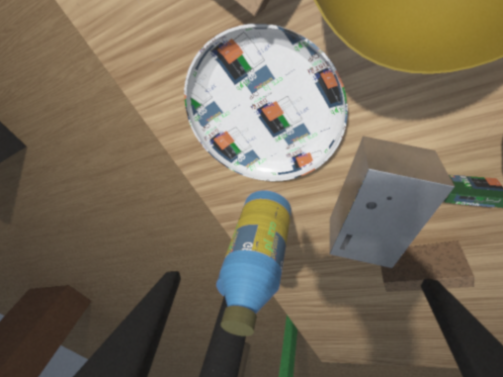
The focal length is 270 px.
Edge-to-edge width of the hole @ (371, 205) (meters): 0.01
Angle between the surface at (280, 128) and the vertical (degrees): 90
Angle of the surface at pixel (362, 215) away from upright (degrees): 90
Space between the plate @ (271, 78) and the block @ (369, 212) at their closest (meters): 0.02
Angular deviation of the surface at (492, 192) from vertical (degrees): 1
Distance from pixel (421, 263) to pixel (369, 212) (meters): 0.14
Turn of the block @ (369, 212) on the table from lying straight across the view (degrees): 86
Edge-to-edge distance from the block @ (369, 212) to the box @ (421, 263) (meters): 0.04
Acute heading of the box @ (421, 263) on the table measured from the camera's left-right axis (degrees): 27
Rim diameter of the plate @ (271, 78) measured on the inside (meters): 0.15
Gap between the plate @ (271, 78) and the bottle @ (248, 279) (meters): 0.03
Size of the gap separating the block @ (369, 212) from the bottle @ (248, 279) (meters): 0.05
